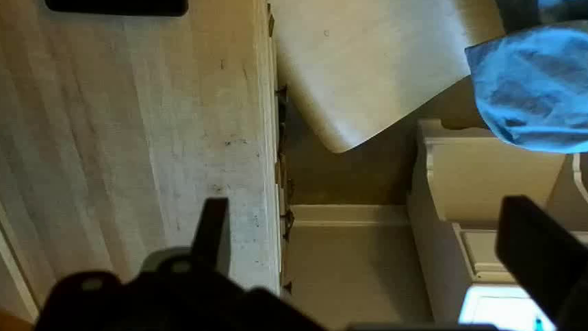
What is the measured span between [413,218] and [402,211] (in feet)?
0.414

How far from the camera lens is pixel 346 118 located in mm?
1091

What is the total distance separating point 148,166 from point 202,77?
0.621 feet

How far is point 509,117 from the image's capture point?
75.7 cm

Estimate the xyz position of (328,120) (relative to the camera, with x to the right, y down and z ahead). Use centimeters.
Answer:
(7.4, -9.8, 109.7)

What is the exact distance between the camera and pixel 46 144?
2.526 ft

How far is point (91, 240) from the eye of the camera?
0.889m

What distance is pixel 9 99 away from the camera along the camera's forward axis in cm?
72.5

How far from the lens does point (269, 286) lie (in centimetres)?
94.1

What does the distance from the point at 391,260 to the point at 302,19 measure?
90.7 centimetres

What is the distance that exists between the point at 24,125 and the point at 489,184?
1.307 metres

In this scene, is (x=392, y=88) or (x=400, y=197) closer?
(x=392, y=88)

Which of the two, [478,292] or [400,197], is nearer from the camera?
[478,292]

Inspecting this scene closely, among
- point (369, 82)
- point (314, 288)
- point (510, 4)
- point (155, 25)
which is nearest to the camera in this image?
point (155, 25)

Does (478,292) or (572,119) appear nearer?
(572,119)

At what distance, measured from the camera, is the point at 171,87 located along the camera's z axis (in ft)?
2.301

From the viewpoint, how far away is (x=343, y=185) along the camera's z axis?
1.727 meters

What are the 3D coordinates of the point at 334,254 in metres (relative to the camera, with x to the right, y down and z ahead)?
(0.127, 0.283, 1.617)

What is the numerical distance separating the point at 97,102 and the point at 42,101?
8.3cm

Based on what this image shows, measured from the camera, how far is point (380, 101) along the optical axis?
3.513 ft

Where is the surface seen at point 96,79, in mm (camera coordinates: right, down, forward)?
(-280, -122, 698)

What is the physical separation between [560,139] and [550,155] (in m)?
0.896

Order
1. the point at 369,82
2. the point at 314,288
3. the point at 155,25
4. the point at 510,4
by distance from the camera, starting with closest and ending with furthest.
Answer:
the point at 155,25, the point at 510,4, the point at 369,82, the point at 314,288
